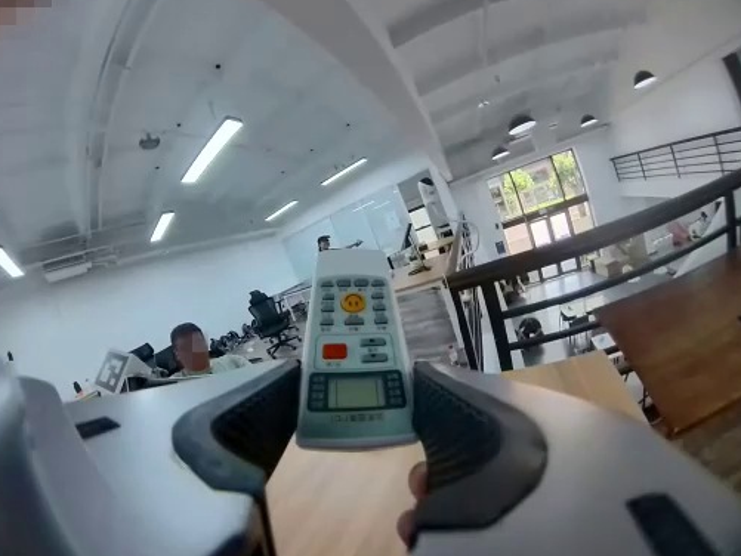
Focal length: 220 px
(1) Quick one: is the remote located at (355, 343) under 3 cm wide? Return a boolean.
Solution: false
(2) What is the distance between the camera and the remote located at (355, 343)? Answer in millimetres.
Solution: Estimated at 107 mm.
